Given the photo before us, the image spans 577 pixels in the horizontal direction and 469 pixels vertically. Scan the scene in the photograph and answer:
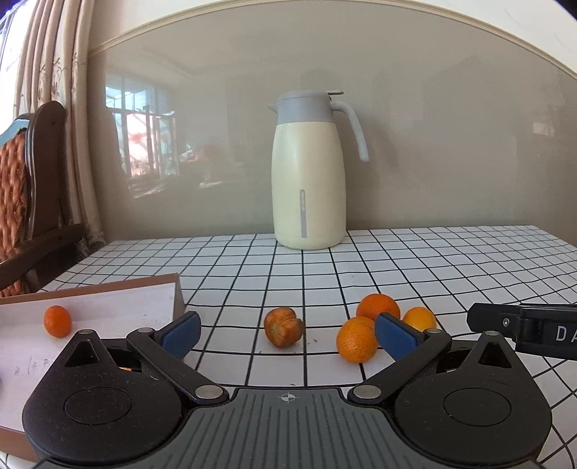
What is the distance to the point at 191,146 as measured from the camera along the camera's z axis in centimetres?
53.9

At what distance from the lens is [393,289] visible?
31.9cm

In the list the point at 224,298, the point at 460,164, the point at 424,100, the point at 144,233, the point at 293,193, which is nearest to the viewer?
the point at 224,298

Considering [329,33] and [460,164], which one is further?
[460,164]

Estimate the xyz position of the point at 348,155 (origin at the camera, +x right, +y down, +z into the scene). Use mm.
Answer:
(127, -195, 529)

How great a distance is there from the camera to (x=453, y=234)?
1.612 feet

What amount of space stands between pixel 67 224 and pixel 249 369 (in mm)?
661

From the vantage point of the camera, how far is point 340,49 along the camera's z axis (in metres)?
0.452

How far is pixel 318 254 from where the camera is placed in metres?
0.442

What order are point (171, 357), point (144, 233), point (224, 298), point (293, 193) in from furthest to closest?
point (144, 233) → point (293, 193) → point (224, 298) → point (171, 357)

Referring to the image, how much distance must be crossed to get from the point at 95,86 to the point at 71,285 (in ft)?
1.748

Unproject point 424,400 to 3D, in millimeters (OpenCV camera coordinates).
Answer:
(34, 37, 53)

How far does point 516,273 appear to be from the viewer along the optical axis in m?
0.311

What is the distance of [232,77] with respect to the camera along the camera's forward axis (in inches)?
19.09

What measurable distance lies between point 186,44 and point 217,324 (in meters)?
0.600

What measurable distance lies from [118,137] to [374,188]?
2.059ft

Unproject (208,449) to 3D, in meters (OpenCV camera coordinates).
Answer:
(-0.016, 0.040, 0.041)

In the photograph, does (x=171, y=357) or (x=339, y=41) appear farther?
(x=339, y=41)

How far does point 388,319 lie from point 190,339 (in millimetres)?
96

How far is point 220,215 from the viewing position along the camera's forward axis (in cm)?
58.6

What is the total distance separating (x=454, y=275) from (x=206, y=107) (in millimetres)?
569

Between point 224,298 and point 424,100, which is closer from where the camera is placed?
point 224,298

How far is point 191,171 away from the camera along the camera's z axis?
1.831ft
